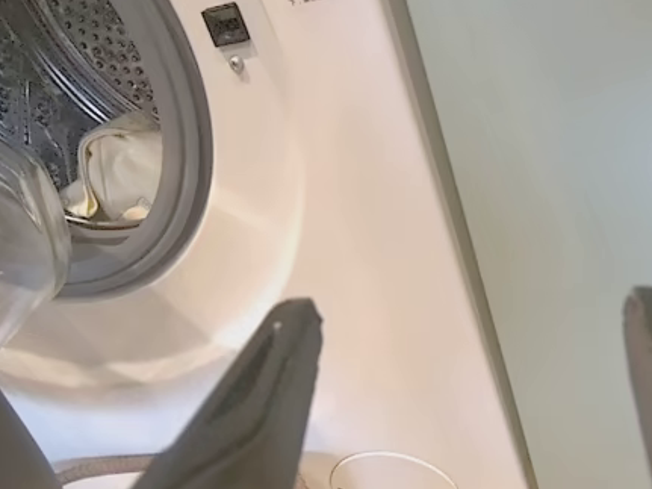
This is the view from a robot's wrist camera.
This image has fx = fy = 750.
(1) camera to the clothes located at [123, 170] distance pls
(in cm)
Solution: Around 67.0 centimetres
(2) distance camera the spot at pixel [478, 444]
(in cm)
Solution: Around 54.8 centimetres
(3) So how far away from us is the spot at pixel [418, 167] in this picture? (in cm)
Solution: Around 42.4 centimetres
(4) At what distance from the camera does the spot at pixel [457, 439] appear? (in cm)
Solution: Around 55.3 centimetres
(5) What's the distance from my viewpoint to the spot at pixel [286, 347]? (in cm)
Solution: Around 9.5 centimetres
(6) Distance, the spot at pixel [286, 347] to the spot at pixel [587, 295]? (in cm)
Solution: Around 38.4 centimetres
